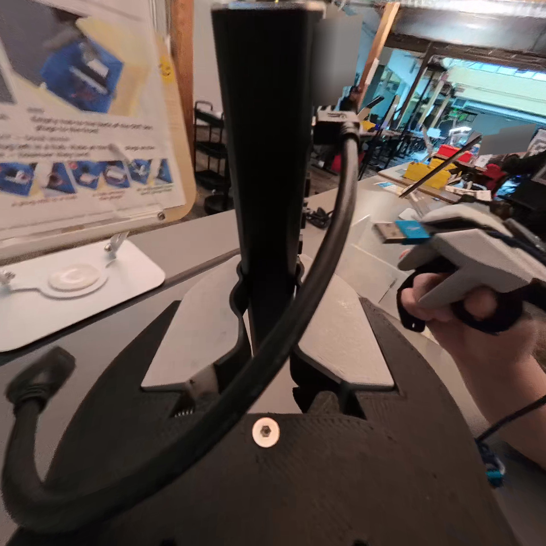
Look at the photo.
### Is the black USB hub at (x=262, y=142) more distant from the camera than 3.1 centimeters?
Yes

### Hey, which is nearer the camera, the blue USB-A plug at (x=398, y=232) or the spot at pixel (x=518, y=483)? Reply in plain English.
Depth-wise, of the blue USB-A plug at (x=398, y=232) and the spot at pixel (x=518, y=483), the nearer is the blue USB-A plug at (x=398, y=232).

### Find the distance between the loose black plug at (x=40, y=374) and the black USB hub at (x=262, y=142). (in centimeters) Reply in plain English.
The black USB hub at (x=262, y=142) lies at a distance from the loose black plug at (x=40, y=374) of about 18.1 centimeters.

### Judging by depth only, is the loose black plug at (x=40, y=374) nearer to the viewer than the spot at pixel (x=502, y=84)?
Yes

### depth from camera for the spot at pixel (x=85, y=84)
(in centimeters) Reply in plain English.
The range from the camera to the spot at pixel (x=85, y=84) is 23.6 centimeters.

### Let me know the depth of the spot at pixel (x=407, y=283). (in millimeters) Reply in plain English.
The z-distance from the camera to the spot at pixel (x=407, y=283) is 228 millimeters.

